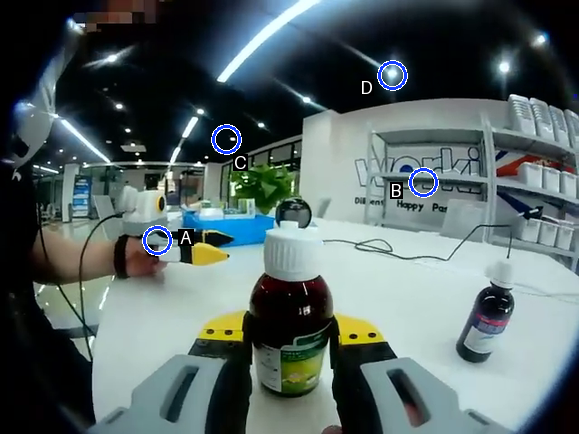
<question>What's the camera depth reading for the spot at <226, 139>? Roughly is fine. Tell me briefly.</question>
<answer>From where the picture was taken, the spot at <226, 139> is about 5.0 metres away.</answer>
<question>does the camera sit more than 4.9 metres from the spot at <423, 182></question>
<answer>No</answer>
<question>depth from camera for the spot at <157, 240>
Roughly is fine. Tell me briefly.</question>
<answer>The spot at <157, 240> lies at roughly 0.2 metres from the camera.</answer>
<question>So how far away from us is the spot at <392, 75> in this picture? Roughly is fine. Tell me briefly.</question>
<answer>The camera is separated from the spot at <392, 75> by 1.8 metres.</answer>
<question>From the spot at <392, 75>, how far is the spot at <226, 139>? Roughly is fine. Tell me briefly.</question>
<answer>The spot at <392, 75> and the spot at <226, 139> sit about 4.7 metres from each other.</answer>
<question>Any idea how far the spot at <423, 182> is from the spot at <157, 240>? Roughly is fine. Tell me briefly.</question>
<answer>The distance from the spot at <423, 182> to the spot at <157, 240> is 2.7 metres.</answer>
